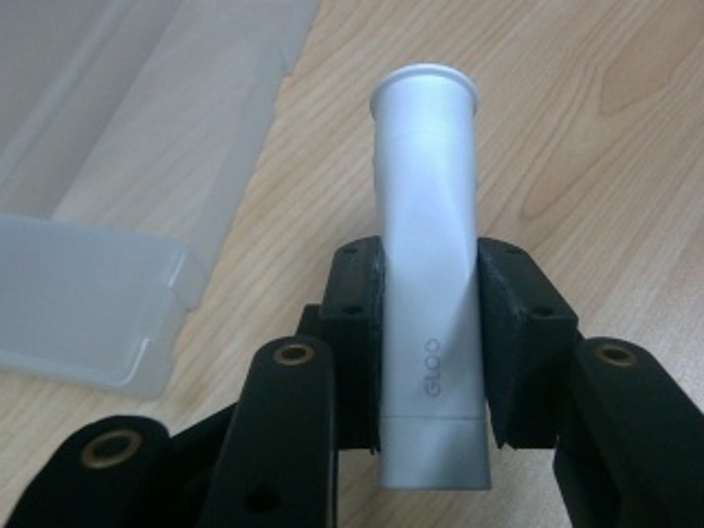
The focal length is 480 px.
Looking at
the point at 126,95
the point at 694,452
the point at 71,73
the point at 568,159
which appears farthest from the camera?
the point at 126,95

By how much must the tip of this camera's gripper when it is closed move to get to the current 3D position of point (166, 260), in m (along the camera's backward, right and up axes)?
(-0.028, -0.070, 0.008)

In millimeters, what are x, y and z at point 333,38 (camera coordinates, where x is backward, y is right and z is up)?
(-211, -8, 99)

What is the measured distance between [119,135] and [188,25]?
0.068m

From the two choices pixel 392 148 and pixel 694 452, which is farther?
pixel 392 148

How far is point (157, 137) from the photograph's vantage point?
19.4cm

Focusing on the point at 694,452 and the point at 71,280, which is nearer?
the point at 694,452

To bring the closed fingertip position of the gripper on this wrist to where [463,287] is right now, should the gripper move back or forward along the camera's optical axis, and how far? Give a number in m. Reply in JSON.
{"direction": "back", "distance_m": 0.020}

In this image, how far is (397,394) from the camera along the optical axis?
0.087 metres

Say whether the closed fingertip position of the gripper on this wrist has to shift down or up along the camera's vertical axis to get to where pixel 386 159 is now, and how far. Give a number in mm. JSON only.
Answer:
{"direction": "up", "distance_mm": 31}

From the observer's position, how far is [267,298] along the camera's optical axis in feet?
0.510

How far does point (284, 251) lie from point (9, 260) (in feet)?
0.260

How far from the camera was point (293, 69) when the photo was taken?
0.671ft

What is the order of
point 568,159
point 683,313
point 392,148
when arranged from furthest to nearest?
point 568,159, point 683,313, point 392,148

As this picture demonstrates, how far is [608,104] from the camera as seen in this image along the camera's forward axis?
0.177m

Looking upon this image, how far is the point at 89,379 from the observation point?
12.8cm

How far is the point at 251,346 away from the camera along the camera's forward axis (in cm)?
14.8

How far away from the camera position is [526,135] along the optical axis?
0.571 ft

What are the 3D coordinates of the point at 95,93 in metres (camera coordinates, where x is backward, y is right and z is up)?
(-0.202, -0.105, 0.070)

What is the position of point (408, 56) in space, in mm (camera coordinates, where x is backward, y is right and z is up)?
(-201, 24, 88)

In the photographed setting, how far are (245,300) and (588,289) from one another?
0.109 metres

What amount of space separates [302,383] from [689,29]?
8.86 inches

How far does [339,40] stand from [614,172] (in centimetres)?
12.7

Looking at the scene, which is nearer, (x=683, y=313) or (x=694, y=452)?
(x=694, y=452)

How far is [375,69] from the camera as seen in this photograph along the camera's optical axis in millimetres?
199

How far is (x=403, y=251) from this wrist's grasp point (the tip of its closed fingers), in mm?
21
